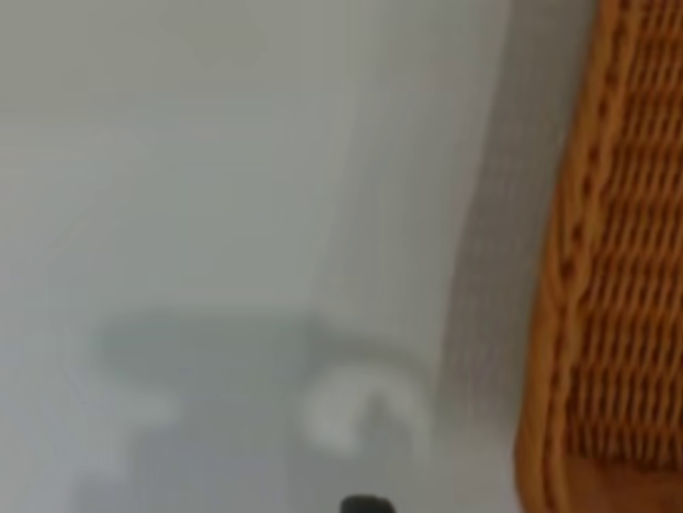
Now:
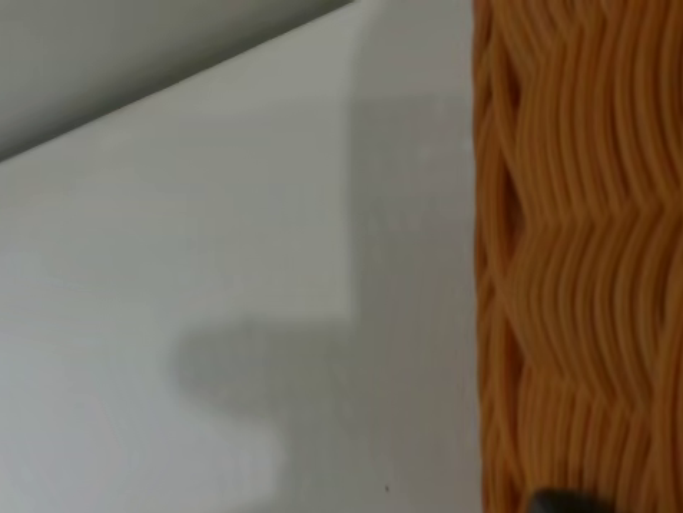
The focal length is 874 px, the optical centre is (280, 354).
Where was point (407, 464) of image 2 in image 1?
[504, 70]
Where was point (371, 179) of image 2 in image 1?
out of view
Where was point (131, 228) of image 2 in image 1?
out of view
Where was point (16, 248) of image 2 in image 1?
out of view
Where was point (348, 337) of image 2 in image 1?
out of view
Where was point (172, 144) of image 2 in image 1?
out of view
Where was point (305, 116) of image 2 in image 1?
out of view
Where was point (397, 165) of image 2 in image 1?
out of view
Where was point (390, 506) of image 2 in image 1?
[483, 95]
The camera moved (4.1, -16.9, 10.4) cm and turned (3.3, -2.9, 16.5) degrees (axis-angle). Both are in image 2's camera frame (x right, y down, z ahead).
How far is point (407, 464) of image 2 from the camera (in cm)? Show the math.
In image 1: (504, 70)
Lens distortion: small
Corrected for the turn = (504, 70) rotated by (-3.3, 2.9, -16.5) degrees = (464, 64)
Shift in y = 64 - 464 = -400 px
Pixels from centre = 64 - 354 = -290 px
Depth = (focal length × move down - pixels from centre × move ahead) / shift = (874 × (-16.9) - (-290) × 10.4) / (-400) = (-14770.6 - (-3016)) / (-400) = -11754.6 / (-400) = 29.4 cm
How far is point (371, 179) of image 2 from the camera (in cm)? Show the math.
In image 1: out of view, so can't triangulate
Estimated depth ≈ 31.2 cm
